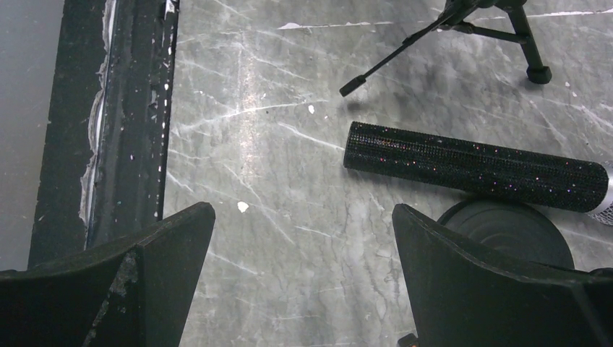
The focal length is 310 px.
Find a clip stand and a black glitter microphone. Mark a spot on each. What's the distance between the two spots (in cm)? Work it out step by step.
Clip stand: at (452, 17), depth ≈ 24.8 cm
Black glitter microphone: at (524, 176), depth ≈ 22.8 cm
Gap across the image ≈ 13.4 cm
Depth gap = 24.8 − 22.8 = 2.0 cm
Straight-line distance = √(gap across the image² + depth gap²) = √(13.4² + 2.0²) = 13.5 cm
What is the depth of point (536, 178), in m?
0.226
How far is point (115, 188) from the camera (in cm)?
28.4
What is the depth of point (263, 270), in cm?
26.4
